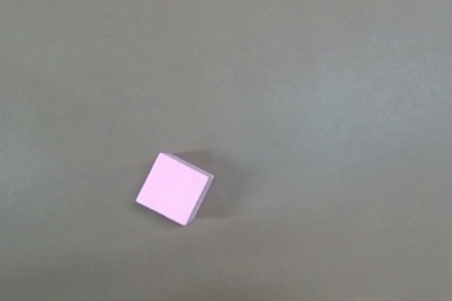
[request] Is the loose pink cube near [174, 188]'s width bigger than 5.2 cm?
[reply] Yes
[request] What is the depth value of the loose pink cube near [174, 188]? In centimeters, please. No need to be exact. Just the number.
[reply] 56
